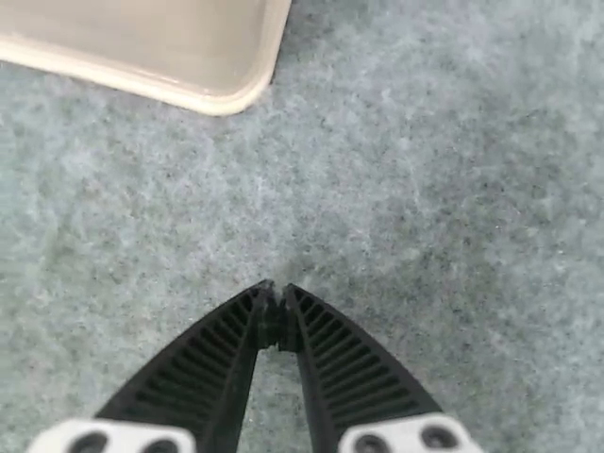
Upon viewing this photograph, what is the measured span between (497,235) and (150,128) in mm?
118

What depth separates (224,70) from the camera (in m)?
0.138

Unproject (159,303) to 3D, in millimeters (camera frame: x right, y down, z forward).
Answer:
(-47, 23, 131)

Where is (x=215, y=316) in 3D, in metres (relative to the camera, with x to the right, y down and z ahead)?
(-0.024, 0.022, 0.106)

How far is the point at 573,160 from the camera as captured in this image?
0.483ft

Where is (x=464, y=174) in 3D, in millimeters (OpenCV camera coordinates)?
(51, -18, 143)

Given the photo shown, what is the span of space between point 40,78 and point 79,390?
96 mm

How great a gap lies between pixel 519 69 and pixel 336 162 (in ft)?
0.238

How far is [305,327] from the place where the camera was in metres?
0.107

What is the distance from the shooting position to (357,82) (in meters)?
0.142

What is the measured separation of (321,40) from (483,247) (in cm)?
8.8

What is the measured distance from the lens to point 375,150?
0.141 m

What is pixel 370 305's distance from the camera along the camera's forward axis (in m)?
0.137

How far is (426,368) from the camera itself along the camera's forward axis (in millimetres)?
137

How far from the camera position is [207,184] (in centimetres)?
13.5

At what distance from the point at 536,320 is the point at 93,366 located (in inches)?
5.53

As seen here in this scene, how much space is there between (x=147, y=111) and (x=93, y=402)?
90 mm

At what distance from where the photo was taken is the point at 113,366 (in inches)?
5.05
